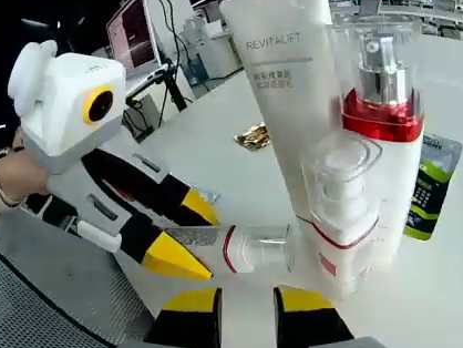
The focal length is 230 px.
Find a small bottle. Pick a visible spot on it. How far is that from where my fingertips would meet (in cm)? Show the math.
Where the fingertips would meet: at (268, 279), depth ≈ 12.8 cm
Small bottle: at (233, 249), depth ≈ 14.6 cm
Forward = object depth − fingertip depth = 14.6 − 12.8 = 1.8 cm
Right of the fingertips ≈ -2.1 cm
Down from the fingertips ≈ -1.3 cm
Straight-line distance = √(forward² + right² + down²) = √(1.8² + (-2.1)² + (-1.3)²) = 3.1 cm
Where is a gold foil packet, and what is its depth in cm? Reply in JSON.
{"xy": [255, 139], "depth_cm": 35.3}
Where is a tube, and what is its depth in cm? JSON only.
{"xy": [279, 20], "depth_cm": 8.7}
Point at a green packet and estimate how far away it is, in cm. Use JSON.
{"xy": [440, 151], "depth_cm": 20.3}
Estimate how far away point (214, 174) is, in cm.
32.2
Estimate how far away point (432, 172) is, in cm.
18.9
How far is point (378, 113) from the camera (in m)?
0.082
